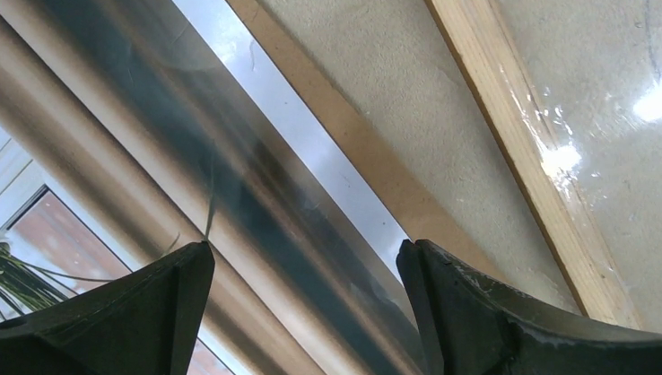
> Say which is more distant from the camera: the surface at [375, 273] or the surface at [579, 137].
surface at [375, 273]
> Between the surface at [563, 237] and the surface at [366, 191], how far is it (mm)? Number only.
85
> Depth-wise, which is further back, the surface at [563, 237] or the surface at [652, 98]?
surface at [563, 237]
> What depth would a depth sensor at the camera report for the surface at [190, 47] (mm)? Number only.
154
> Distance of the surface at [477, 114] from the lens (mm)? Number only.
148
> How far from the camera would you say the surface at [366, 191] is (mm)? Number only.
165
